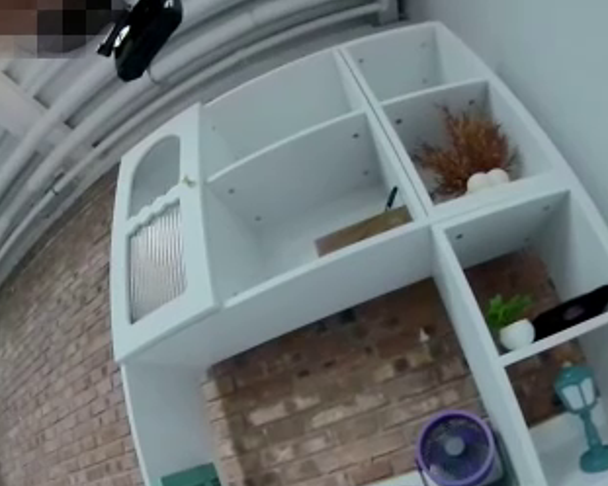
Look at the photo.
Q1. Find the distance between the point at (448, 168) and the camera.
A1. 23.8 inches.

Q2. Hey, which is nearer the camera, the point at (184, 174) or the point at (593, 96)?
A2. The point at (593, 96).

Q3. What depth does the camera see the point at (333, 202) at?
A3. 33.8 inches.

Q4. distance from the point at (333, 202) to the point at (184, 174)?
A4. 15.0 inches.

Q5. The point at (507, 215) from the point at (593, 96), distance?
A5. 14.3 inches.

